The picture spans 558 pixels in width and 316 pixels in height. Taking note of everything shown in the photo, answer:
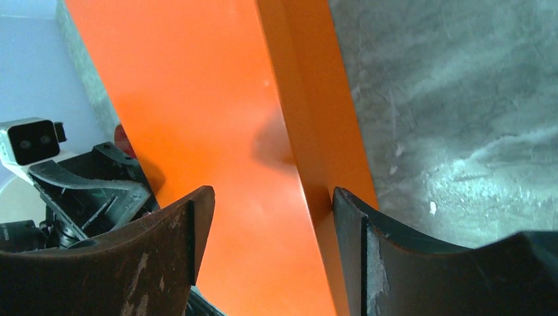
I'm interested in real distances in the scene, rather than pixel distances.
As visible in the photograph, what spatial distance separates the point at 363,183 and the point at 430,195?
0.040m

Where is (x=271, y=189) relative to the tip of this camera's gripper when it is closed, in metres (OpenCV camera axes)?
(-0.001, -0.001, 0.007)

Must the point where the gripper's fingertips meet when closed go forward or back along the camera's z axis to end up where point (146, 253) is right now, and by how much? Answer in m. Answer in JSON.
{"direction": "back", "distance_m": 0.072}

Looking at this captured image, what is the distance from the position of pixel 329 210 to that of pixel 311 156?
3.1 cm

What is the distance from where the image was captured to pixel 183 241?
0.106 meters

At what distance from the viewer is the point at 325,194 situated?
5.92 inches

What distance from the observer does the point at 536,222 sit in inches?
5.35

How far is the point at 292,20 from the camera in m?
0.143

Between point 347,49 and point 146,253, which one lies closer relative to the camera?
point 146,253

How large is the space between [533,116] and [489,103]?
17 millimetres

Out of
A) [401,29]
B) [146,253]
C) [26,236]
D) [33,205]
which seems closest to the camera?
[146,253]

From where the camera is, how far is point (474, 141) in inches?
5.64

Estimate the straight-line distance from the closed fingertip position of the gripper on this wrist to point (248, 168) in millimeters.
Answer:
24

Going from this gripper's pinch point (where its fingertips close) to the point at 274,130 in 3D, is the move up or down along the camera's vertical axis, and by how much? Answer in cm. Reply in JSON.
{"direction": "up", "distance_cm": 3.1}

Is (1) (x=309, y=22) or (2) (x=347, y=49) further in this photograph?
(2) (x=347, y=49)

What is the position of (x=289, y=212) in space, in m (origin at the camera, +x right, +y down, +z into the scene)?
(0.003, 0.030, 0.154)

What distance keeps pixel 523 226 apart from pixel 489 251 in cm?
13.7

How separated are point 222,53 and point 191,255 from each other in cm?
9.6

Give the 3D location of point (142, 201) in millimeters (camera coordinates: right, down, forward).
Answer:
(-126, 40, 252)

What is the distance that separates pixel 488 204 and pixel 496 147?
3.2 centimetres

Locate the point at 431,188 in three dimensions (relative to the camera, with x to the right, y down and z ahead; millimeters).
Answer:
(87, 19, 168)

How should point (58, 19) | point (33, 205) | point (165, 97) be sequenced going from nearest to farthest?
1. point (165, 97)
2. point (33, 205)
3. point (58, 19)

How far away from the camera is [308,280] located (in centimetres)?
16.6

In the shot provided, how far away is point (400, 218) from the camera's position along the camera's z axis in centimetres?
19.0

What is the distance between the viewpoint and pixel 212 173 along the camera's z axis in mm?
192

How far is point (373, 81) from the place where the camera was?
17.1cm

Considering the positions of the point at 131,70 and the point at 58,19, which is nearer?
the point at 131,70
